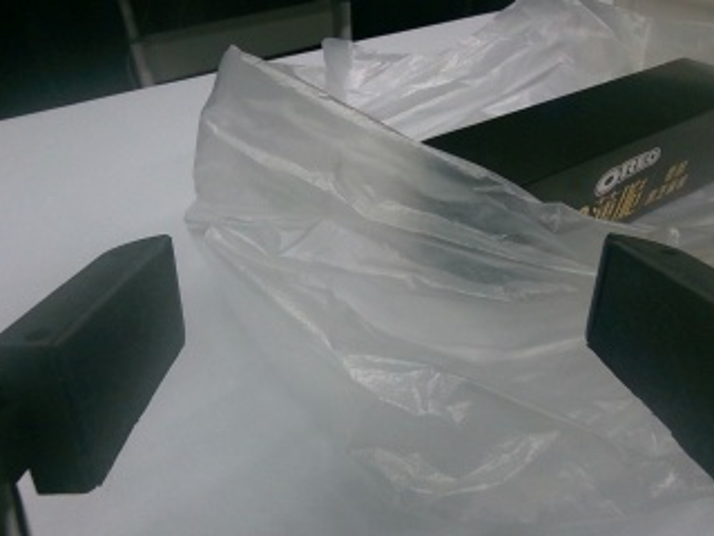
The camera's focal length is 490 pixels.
1. Which lies at a shorter distance from the camera: the surface at (101, 452) or the surface at (248, 347)? Tell me briefly.
The surface at (101, 452), it seems.
2. Who's closer to the camera, the surface at (74, 300) or the surface at (264, 481)? Tell me briefly.
The closer one is the surface at (74, 300).
3. Report the depth value at the surface at (697, 443). Tell me briefly.
Somewhere near 77 mm.
4. Compute the depth of the surface at (76, 418) in camera coordinates. Tell me briefly.
The depth is 67 mm.
